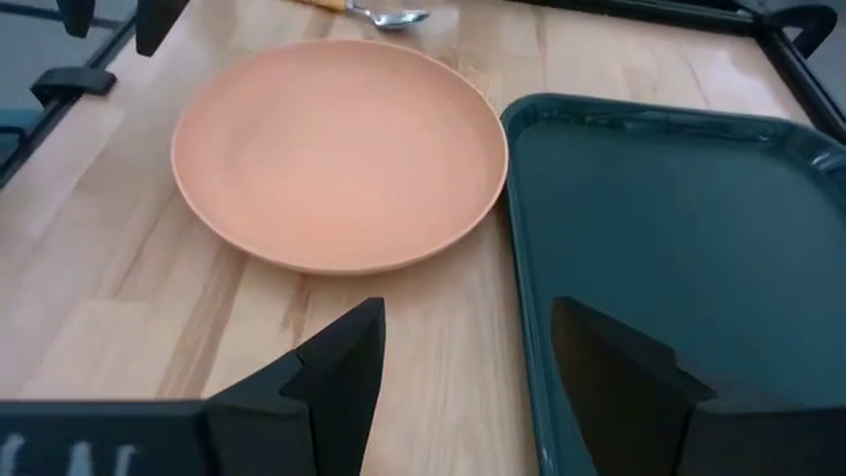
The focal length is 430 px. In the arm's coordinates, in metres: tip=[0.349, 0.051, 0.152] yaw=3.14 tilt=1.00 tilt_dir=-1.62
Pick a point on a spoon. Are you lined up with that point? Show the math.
Spoon: at (394, 20)
Going straight down, the gripper lands at: (425, 440)
Gap right in the image ≈ -0.036 m
Gap up in the image ≈ 0.409 m
Image right, in the arm's axes = (cos(yaw), sin(yaw)) = (cos(3.14), sin(3.14)) = (-1.000, 0.002)
Image up, in the arm's axes = (-sin(yaw), cos(yaw)) = (-0.002, -1.000)
Move = gap right · image right + gap up · image up = -0.036 · (-1.000, 0.002) + 0.409 · (-0.002, -1.000) = (0.035, -0.409) m
New position = tip + move = (0.349, 0.051) + (0.035, -0.409) = (0.384, -0.358) m
Length of the move = √(0.035² + (-0.409)²) = 0.410 m
Lined up (within 0.02 m)? 0.410 ≥ 0.02, so no
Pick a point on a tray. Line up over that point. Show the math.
Tray: at (677, 204)
Going straight down, the gripper lands at: (425, 440)
Gap right in the image ≈ 0.214 m
Gap up in the image ≈ 0.188 m
Image right, in the arm's axes = (cos(yaw), sin(yaw)) = (cos(3.14), sin(3.14)) = (-1.000, 0.002)
Image up, in the arm's axes = (-sin(yaw), cos(yaw)) = (-0.002, -1.000)
Move = gap right · image right + gap up · image up = 0.214 · (-1.000, 0.002) + 0.188 · (-0.002, -1.000) = (-0.214, -0.188) m
New position = tip + move = (0.349, 0.051) + (-0.214, -0.188) = (0.135, -0.137) m
Length of the move = √((-0.214)² + (-0.188)²) = 0.285 m
Lined up before moving (within 0.02 m)? 0.285 ≥ 0.02, so no
